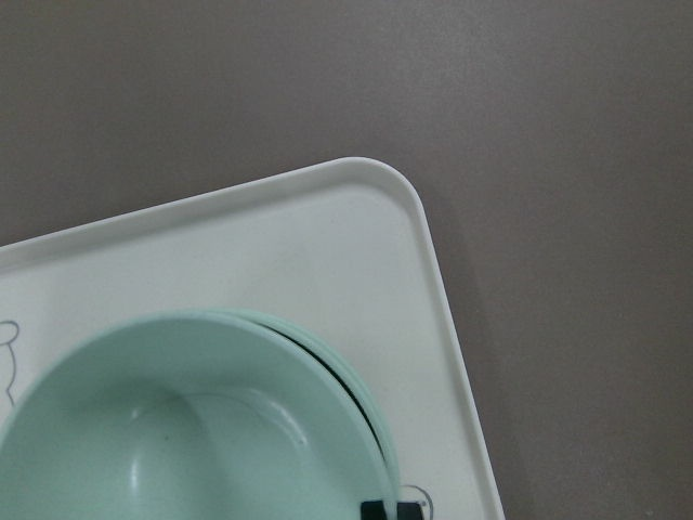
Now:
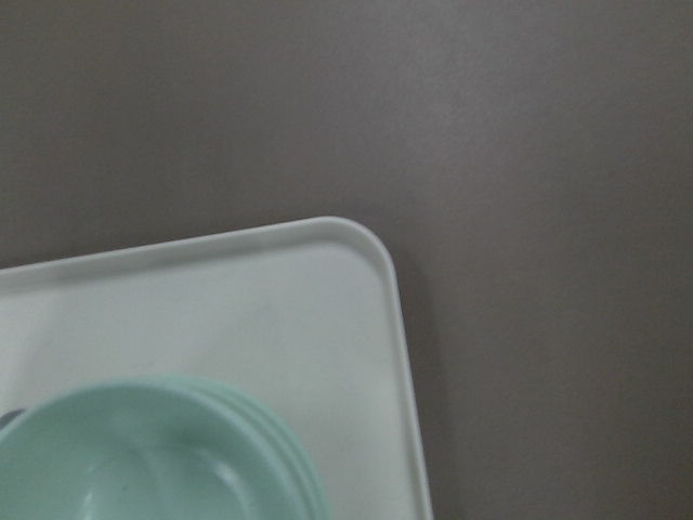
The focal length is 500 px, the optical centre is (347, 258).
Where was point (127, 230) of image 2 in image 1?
[146, 190]
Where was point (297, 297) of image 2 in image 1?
[325, 241]
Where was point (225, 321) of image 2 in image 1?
[255, 272]
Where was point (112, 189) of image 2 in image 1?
[126, 150]
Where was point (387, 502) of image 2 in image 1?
[435, 434]
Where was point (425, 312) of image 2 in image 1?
[456, 245]
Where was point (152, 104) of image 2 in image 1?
[158, 61]
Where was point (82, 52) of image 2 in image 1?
[81, 15]
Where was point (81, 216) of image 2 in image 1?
[98, 180]
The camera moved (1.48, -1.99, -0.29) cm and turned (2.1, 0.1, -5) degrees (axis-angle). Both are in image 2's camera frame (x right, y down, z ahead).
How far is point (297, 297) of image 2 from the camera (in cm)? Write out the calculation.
In image 1: (325, 241)
Lens distortion: small
Without the rotation = (325, 241) rotated by (-2.1, -0.1, 5) degrees = (325, 257)
Disparity in y = 257 - 297 = -40 px
Pixels from centre = 257 - 258 = -1 px
Depth = (focal length · move down - pixels from centre · move ahead) / disparity = (500 · (-1.99) - (-1) · (-0.29)) / (-40) = (-995 - 0.29) / (-40) = -995.29 / (-40) = 24.9 cm
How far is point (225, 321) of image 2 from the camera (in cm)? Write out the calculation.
In image 1: (255, 272)
Lens distortion: small
Without the rotation = (255, 272) rotated by (-2.1, -0.1, 5) degrees = (252, 282)
Disparity in y = 282 - 321 = -39 px
Pixels from centre = 282 - 258 = 24 px
Depth = (focal length · move down - pixels from centre · move ahead) / disparity = (500 · (-1.99) - 24 · (-0.29)) / (-39) = (-995 - (-6.96)) / (-39) = -988.04 / (-39) = 25.3 cm
